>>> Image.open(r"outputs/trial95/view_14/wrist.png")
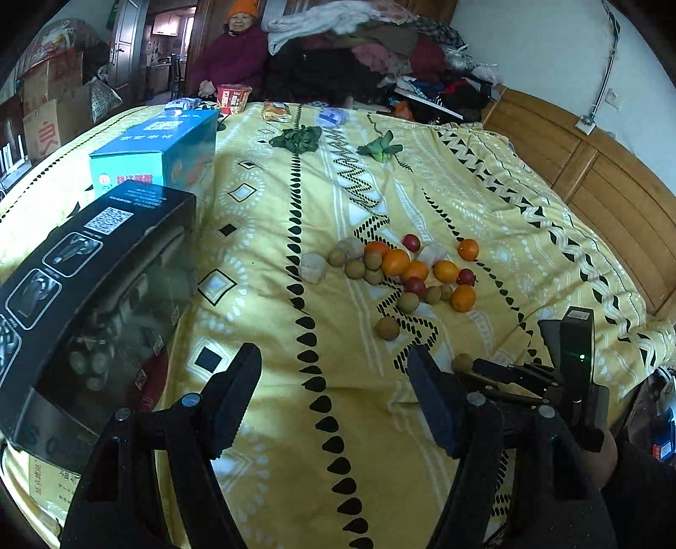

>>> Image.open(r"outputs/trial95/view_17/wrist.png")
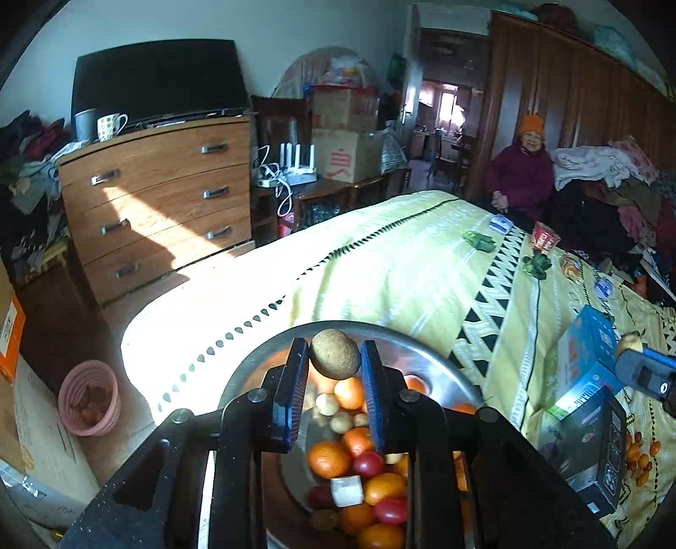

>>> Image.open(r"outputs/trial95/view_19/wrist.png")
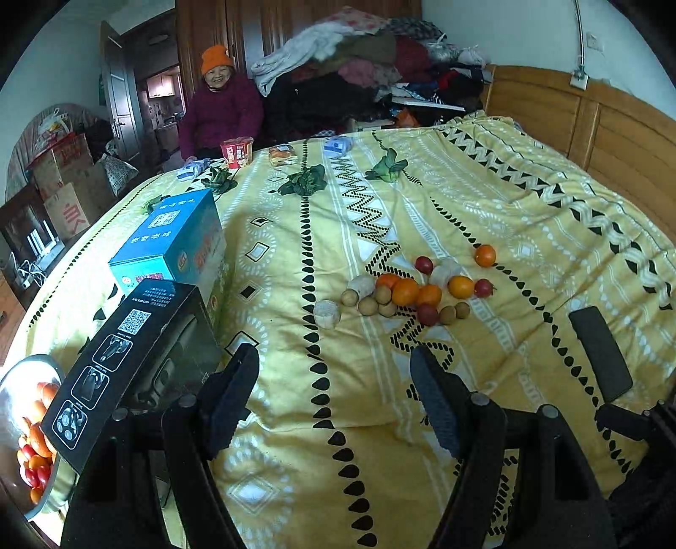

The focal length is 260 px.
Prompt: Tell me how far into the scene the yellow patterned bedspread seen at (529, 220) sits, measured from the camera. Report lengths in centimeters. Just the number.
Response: 46.0

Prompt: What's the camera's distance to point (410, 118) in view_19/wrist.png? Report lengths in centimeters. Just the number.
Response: 119.3

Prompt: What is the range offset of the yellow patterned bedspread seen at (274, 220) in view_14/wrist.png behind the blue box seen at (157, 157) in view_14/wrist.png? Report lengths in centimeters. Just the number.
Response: 21.0

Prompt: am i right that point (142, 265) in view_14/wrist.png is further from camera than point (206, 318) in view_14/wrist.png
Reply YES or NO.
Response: NO

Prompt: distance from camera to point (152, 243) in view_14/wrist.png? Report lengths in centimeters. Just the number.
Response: 11.9

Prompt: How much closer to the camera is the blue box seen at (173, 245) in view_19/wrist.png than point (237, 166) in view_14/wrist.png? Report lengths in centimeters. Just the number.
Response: 20.2

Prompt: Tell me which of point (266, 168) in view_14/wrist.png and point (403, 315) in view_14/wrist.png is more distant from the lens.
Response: point (266, 168) in view_14/wrist.png

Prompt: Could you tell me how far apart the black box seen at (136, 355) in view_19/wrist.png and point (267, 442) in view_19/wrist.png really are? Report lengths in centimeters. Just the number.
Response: 14.7

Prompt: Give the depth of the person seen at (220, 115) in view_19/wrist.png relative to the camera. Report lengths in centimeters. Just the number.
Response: 116.3

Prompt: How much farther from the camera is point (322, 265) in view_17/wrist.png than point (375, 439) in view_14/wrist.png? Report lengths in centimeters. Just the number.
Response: 30.7

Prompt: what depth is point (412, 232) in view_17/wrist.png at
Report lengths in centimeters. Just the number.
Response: 71.5

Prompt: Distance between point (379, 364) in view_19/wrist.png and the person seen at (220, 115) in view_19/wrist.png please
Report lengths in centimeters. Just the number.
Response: 155.6

